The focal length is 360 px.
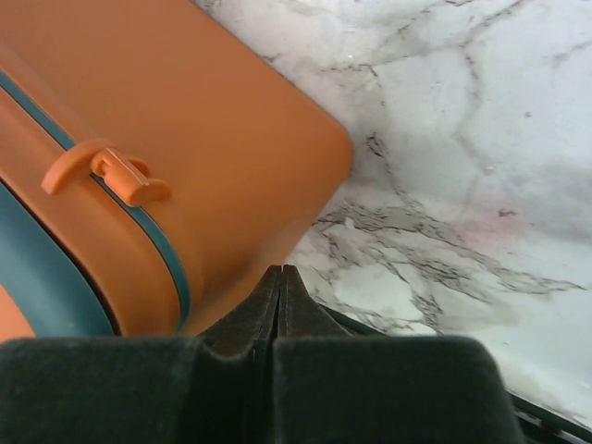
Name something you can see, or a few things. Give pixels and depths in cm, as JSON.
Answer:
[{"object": "orange latch", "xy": [106, 172], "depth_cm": 10.1}]

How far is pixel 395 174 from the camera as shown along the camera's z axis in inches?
7.40

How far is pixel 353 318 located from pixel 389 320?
0.088 ft

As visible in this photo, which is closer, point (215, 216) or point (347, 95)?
point (215, 216)

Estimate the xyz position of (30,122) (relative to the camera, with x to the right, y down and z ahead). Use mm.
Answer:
(-78, -30, 105)

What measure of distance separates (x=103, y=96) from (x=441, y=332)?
20.9 centimetres

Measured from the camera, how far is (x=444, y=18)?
14.7cm

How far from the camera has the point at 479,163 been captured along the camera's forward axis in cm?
16.3

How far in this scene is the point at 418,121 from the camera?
170mm

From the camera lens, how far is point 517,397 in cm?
20.6

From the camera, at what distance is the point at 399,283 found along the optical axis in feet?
0.709

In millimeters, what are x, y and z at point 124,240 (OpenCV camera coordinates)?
(-47, 5, 97)

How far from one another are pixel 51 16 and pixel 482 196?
19.8cm

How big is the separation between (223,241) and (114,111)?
6.0cm

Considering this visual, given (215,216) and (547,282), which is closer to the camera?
(215,216)

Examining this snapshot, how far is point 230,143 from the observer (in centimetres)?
14.3

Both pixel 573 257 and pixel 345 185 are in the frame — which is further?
pixel 345 185

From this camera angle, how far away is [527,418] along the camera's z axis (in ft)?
0.677
